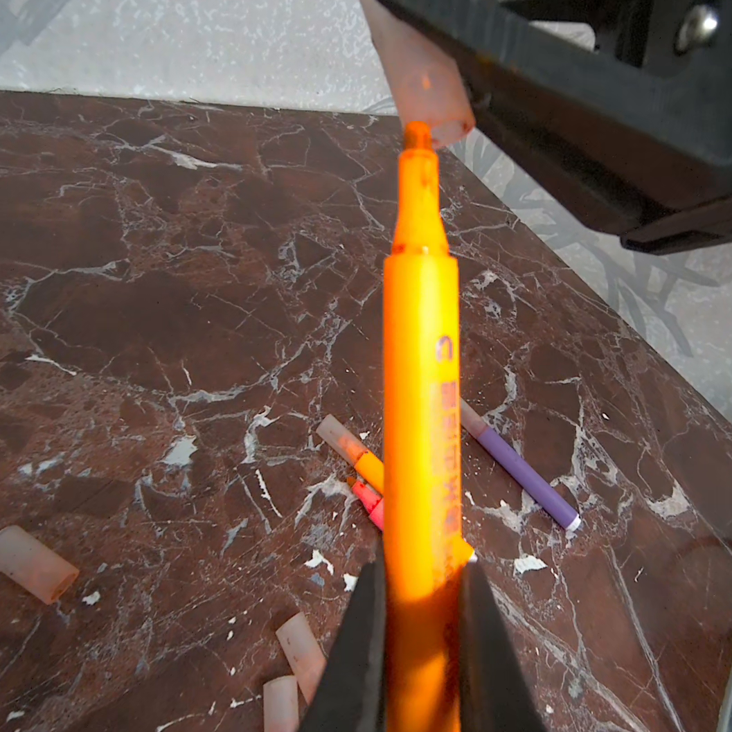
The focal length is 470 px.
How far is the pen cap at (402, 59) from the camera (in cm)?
9.7
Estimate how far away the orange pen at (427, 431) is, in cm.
8.1
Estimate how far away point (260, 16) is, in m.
0.56
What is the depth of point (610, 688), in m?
0.30
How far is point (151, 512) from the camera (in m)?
0.25
